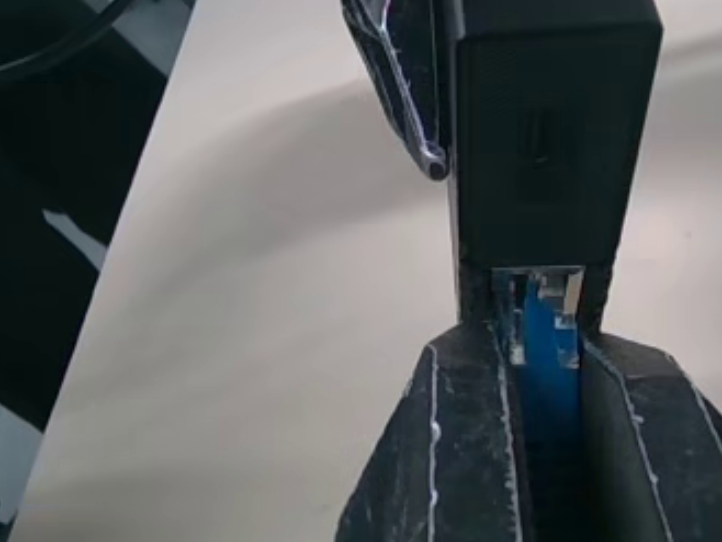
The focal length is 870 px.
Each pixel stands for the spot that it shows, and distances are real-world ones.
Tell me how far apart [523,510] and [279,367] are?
8.81 inches

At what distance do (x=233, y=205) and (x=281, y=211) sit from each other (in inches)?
1.04

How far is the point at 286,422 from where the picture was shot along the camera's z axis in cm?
26.6

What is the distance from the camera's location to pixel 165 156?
1.299 ft

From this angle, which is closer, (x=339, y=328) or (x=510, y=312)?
(x=510, y=312)

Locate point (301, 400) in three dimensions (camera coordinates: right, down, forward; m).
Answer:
(-0.017, 0.039, 0.269)

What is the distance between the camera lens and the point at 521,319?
91 millimetres

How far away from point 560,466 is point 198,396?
8.63 inches

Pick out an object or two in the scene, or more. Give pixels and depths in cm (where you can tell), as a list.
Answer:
- blue Ethernet cable (545, 336)
- box (547, 20): 7.6 cm

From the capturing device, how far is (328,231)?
31.4 cm

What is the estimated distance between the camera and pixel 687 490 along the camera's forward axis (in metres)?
0.062

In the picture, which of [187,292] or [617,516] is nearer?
[617,516]

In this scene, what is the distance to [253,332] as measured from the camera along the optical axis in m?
0.298

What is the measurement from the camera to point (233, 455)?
0.877 feet

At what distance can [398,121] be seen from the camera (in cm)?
10.5

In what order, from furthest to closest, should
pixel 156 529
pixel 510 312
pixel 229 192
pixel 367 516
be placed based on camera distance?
pixel 229 192 → pixel 156 529 → pixel 510 312 → pixel 367 516

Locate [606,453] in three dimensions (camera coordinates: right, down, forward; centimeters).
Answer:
(2.2, 1.6, 7.5)
